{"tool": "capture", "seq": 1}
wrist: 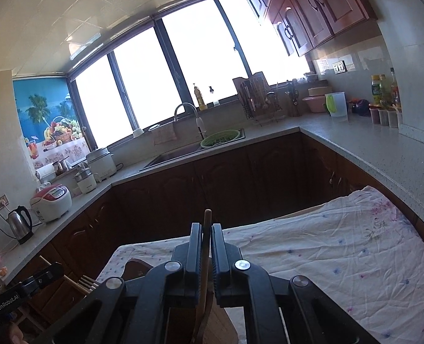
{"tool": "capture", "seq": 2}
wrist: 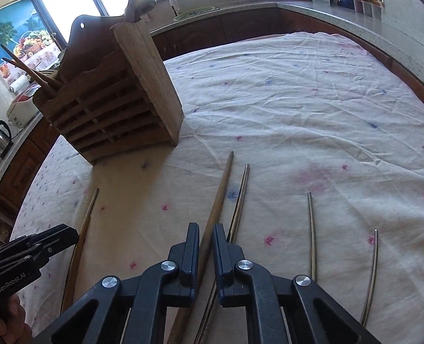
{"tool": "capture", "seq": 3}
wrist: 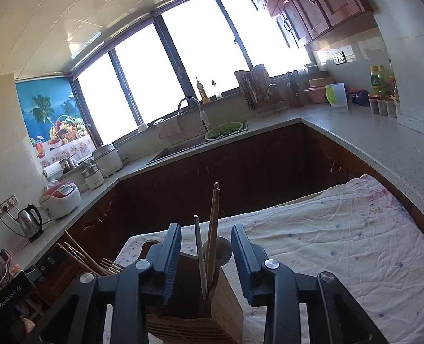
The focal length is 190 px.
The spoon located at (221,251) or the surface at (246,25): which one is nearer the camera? The spoon located at (221,251).
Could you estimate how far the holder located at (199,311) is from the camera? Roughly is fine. About 17 cm.
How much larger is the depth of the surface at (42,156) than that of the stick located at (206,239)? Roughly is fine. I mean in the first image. About 120 cm.
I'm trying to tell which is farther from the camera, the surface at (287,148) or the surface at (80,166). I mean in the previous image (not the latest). The surface at (80,166).
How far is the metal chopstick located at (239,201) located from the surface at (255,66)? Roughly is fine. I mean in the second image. About 24 cm.
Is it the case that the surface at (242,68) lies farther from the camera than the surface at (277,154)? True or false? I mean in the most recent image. True.
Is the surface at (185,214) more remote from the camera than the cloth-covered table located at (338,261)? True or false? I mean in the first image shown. True.
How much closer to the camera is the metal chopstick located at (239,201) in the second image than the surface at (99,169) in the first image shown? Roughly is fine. 147 cm.
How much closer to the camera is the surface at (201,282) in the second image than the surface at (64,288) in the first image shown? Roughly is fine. 58 cm.
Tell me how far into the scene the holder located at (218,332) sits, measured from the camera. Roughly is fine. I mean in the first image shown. About 14 cm.
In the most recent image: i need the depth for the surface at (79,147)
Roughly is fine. About 183 cm.
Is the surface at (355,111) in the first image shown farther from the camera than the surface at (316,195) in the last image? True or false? True.
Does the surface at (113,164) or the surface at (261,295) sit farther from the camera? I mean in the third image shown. The surface at (113,164).
